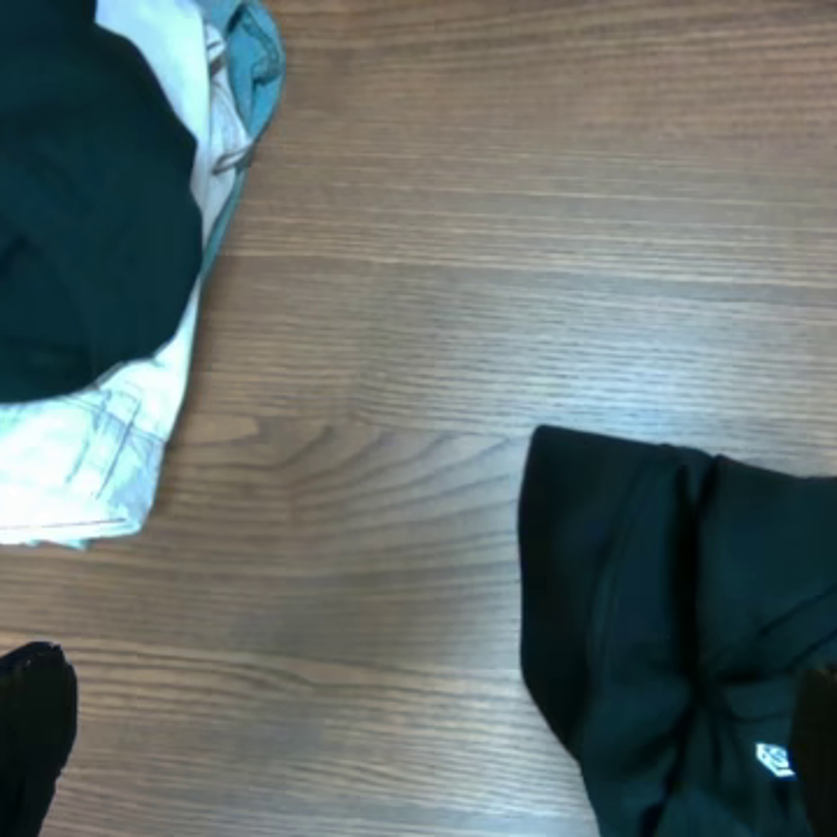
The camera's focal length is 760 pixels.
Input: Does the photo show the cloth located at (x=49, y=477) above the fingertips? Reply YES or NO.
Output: YES
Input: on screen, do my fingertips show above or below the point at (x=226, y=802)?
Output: above
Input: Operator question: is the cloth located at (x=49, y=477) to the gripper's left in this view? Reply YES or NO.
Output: YES
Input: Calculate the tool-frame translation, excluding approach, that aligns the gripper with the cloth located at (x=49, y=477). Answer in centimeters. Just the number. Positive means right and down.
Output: (-15.9, 8.6)
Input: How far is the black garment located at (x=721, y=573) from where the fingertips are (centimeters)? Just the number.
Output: 28.1
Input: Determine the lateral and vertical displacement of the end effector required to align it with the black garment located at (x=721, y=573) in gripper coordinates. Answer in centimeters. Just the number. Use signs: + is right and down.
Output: (13.0, 14.1)
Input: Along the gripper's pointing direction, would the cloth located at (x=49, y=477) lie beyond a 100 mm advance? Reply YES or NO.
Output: YES
